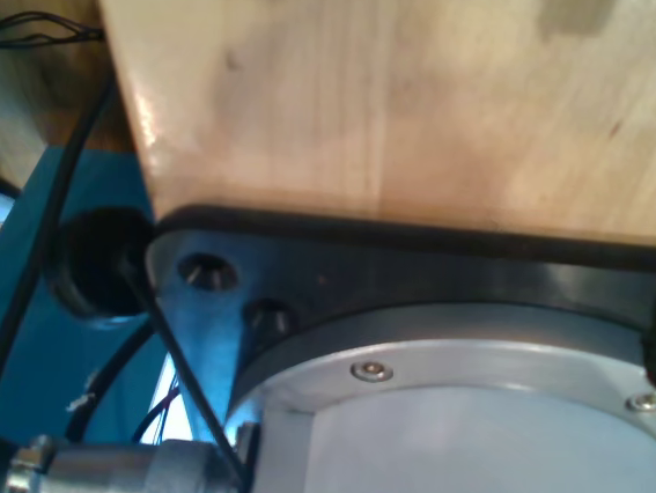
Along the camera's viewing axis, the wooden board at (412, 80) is 10.9 cm out.
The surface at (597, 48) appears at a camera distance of 10.1 cm.
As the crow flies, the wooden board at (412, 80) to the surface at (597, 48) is 2.6 cm.
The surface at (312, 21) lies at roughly 10.2 cm from the camera.
